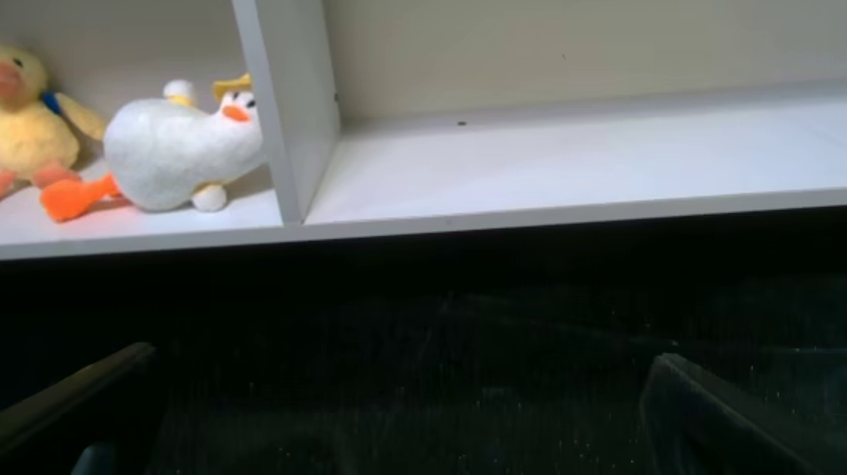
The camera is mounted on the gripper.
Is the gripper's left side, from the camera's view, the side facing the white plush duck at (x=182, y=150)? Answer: yes
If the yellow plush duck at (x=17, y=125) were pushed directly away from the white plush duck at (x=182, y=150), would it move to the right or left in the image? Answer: left
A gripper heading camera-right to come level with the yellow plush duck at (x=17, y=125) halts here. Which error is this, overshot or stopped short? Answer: overshot
